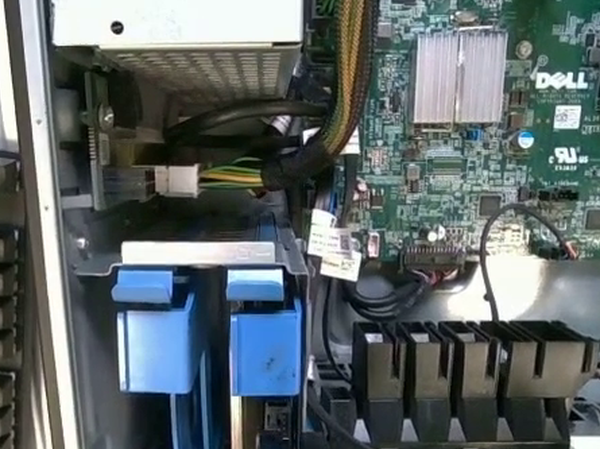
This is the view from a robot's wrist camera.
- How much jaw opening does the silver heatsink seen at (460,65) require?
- 0.044 metres
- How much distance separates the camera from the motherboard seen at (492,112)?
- 0.265 metres
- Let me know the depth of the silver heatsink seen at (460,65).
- 0.261 metres
